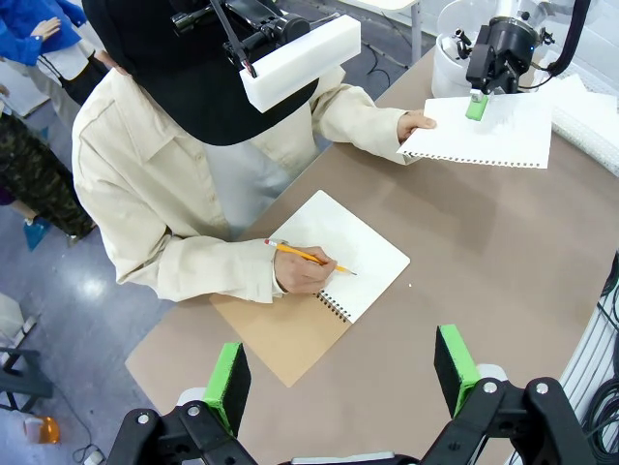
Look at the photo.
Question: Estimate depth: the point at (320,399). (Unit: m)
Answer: 0.489

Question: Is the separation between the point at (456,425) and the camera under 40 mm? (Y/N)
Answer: N.

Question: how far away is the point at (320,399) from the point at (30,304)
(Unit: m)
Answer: 2.129

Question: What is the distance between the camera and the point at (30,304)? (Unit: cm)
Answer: 166.9

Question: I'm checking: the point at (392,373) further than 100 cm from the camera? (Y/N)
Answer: N.

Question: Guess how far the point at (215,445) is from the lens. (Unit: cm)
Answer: 8.6

